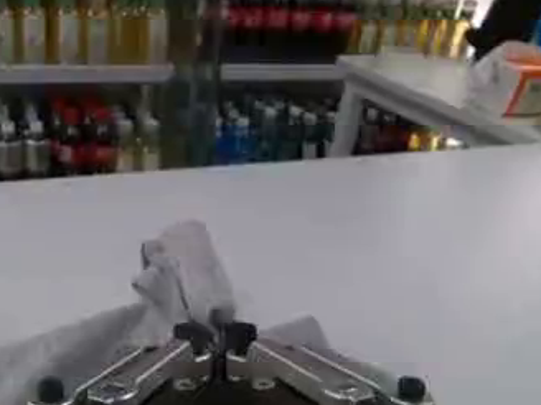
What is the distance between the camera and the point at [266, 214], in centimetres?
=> 55cm
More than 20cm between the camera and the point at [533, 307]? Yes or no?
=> yes
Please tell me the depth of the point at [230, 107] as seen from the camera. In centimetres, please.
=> 157cm
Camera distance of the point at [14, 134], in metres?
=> 1.21m
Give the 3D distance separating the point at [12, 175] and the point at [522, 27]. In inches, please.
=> 52in
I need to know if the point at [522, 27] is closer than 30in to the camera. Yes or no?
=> no
